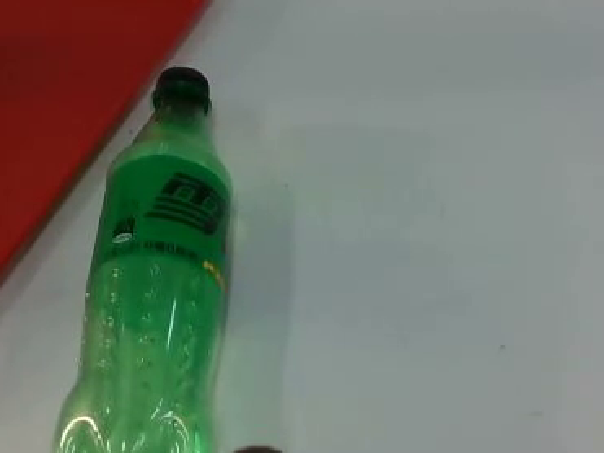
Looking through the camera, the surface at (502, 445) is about 42.6 cm away.
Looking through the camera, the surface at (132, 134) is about 56.9 cm away.
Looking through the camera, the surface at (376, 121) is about 56.3 cm away.
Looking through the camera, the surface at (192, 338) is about 42.6 cm away.
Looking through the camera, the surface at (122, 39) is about 62.1 cm away.
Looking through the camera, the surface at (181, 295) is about 42.8 cm away.
